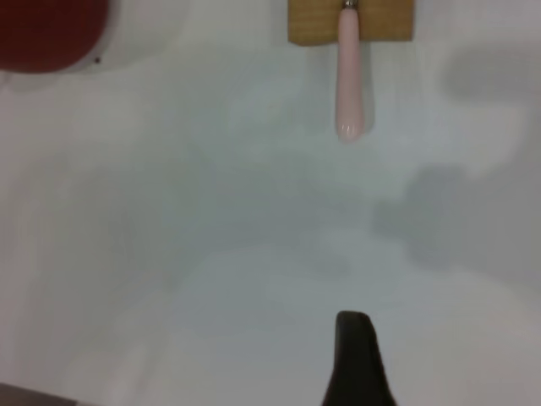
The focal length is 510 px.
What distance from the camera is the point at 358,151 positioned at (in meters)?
0.299

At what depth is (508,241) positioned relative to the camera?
28.4 cm

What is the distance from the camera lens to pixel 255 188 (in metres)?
0.320

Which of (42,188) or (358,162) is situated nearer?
(358,162)

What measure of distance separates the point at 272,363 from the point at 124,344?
11.0cm

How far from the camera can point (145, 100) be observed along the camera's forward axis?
0.332 metres

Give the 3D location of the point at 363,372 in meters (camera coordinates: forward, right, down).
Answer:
(0.095, 0.018, 0.030)

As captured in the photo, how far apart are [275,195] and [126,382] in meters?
0.180

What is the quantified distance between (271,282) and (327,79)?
13.0cm

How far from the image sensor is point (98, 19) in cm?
31.0

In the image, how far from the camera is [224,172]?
324 mm

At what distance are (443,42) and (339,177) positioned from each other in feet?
0.299

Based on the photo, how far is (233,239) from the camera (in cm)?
33.0

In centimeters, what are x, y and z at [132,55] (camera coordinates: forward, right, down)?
(32.9, -8.5, -9.7)

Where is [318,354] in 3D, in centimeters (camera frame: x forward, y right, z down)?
(32.7, 3.3, 9.4)

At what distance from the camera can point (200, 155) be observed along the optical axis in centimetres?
32.7

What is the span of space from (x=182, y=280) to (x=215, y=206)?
0.057 metres

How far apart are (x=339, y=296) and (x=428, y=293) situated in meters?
0.052

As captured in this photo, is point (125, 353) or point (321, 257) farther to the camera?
point (125, 353)

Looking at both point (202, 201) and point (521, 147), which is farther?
point (202, 201)

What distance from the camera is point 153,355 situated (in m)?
0.364
